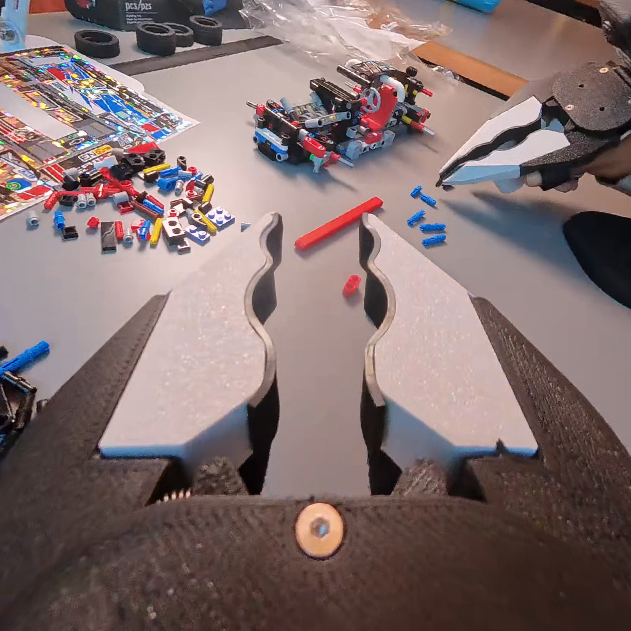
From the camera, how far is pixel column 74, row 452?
6.7 cm
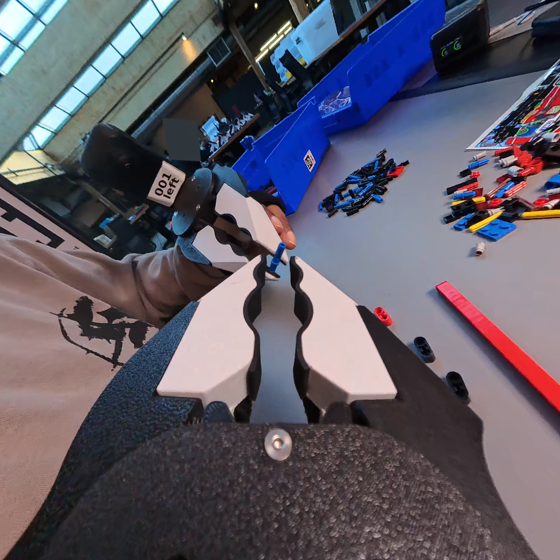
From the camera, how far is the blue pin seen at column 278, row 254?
15.6 cm
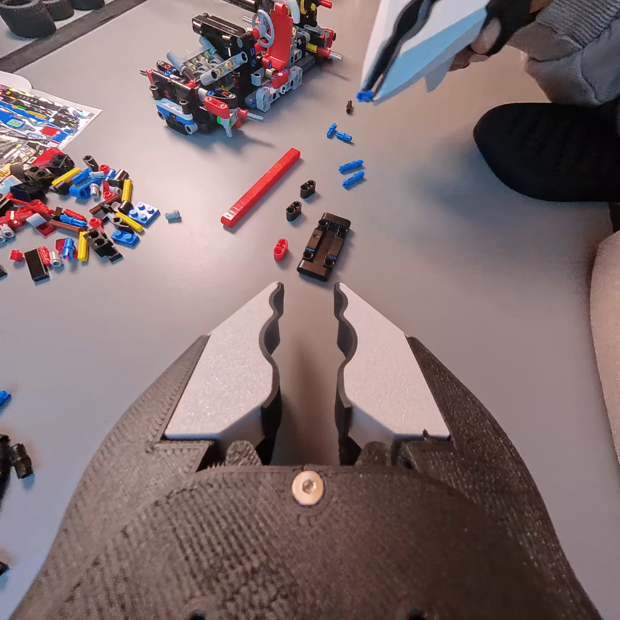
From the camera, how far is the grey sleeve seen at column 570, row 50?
21.0 cm
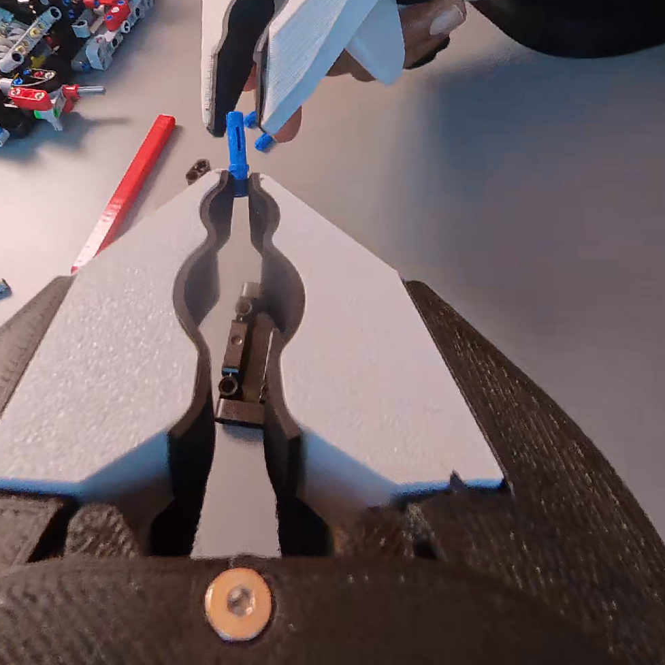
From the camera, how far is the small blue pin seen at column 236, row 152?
14.6 cm
